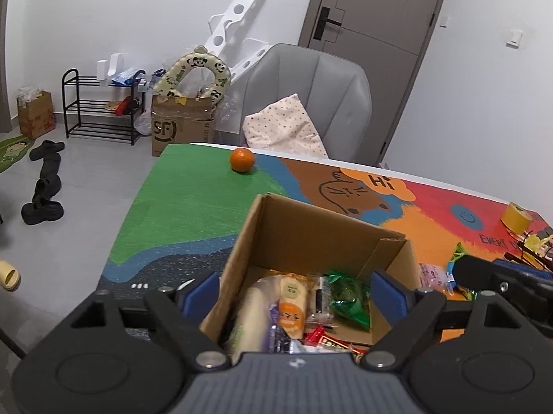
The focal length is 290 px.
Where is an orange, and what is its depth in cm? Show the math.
Position in the image: (243, 160)
Opposite edges: (229, 160), (255, 160)
Apparent size = 255 - 229 = 26 px
True size: about 4.3 cm
Depth = focal length * true size / apparent size = 290 * 4.3 / 26 = 48.0 cm
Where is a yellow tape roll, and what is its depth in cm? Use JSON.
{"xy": [515, 215], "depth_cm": 57.1}
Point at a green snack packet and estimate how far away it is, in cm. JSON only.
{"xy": [348, 292], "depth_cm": 28.8}
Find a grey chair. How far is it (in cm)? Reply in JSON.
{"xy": [311, 98], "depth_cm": 106.1}
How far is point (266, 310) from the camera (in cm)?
22.5
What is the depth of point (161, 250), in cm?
30.8
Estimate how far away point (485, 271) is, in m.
0.140
